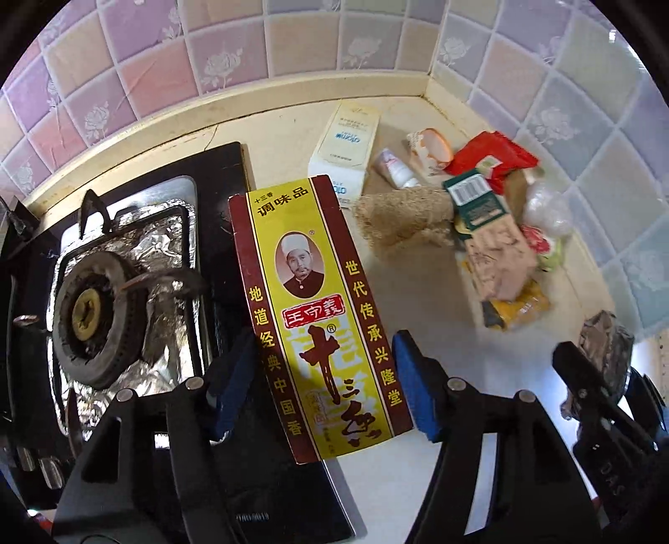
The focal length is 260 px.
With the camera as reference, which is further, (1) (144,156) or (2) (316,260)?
(1) (144,156)

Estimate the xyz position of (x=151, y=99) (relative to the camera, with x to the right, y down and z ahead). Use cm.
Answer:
(-24.4, -23.1, 23.4)

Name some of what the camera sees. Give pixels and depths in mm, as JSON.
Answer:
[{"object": "yellow spice box", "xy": [317, 317], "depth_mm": 118}]

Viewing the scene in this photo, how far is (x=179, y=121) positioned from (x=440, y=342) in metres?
0.408

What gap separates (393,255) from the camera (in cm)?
21.7

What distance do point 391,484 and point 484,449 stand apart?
84 mm

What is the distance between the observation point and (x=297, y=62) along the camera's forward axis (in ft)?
0.865

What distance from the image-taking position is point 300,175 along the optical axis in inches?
9.87

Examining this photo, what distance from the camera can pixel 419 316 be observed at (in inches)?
7.81

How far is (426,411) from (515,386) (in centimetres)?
18.7

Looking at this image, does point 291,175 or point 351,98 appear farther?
point 351,98

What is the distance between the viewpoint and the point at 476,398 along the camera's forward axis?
0.214ft

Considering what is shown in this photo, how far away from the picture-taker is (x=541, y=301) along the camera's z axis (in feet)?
0.516

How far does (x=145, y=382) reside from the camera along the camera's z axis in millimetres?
146

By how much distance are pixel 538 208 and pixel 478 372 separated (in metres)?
0.183

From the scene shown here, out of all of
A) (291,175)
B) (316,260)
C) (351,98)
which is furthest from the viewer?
(351,98)

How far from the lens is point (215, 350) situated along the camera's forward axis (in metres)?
0.168

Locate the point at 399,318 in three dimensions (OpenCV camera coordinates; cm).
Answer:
(5.7, 4.1, 19.7)
